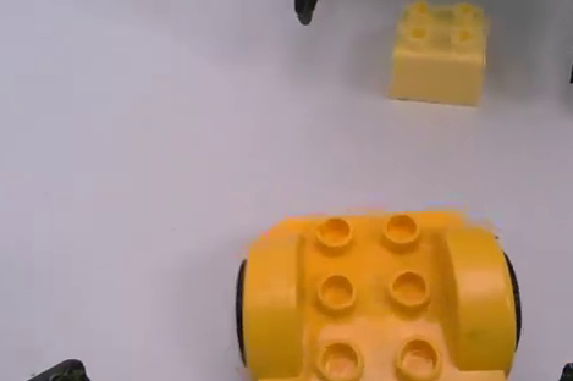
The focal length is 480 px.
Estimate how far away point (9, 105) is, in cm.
19.4
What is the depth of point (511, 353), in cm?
9.6
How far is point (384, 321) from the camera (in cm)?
10.5
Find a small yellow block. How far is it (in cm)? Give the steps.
Position in the image: (439, 55)
Edges: (435, 101), (444, 6)
Apparent span = sqrt((444 - 435)**2 + (101 - 6)**2) = 95 px
True span ~ 3.5 cm
Depth = focal length * true span / apparent span = 480 * 3.5 / 95 = 17.7 cm
